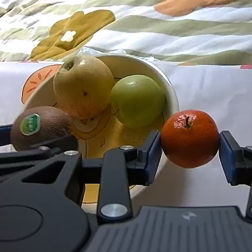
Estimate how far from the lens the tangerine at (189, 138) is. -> Approximately 124mm.
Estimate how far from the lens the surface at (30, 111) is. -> Approximately 221mm.
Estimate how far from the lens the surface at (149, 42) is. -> Approximately 626mm.
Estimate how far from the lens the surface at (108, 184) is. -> Approximately 79mm.
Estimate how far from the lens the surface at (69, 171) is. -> Approximately 88mm.
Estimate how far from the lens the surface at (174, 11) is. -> Approximately 666mm.
